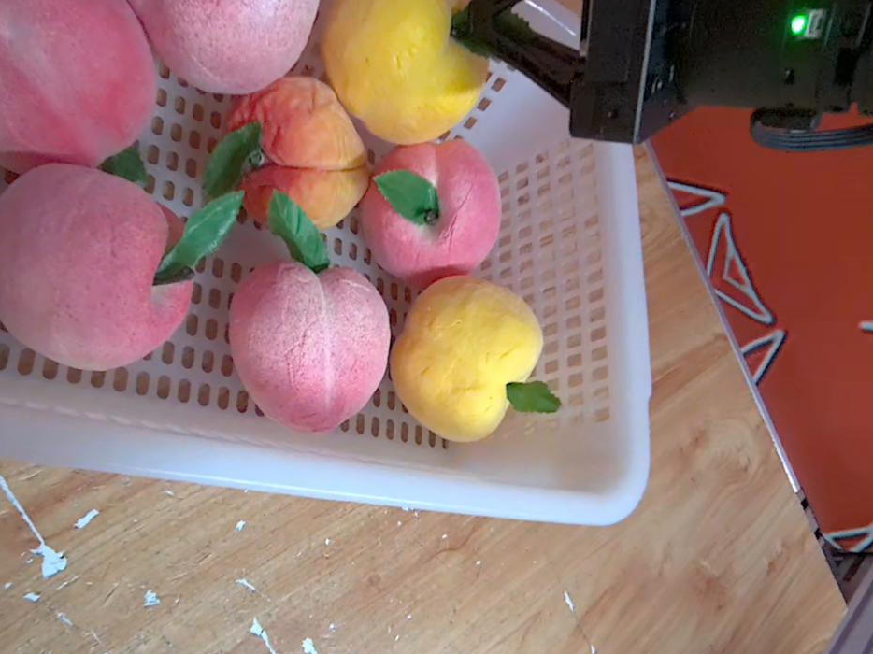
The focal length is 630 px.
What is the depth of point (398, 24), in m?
0.280
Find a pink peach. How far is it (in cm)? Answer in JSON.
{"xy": [425, 252], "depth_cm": 32.3}
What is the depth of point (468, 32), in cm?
28.3
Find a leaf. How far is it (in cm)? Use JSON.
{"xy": [207, 229], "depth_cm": 24.9}
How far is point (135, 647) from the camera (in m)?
0.270
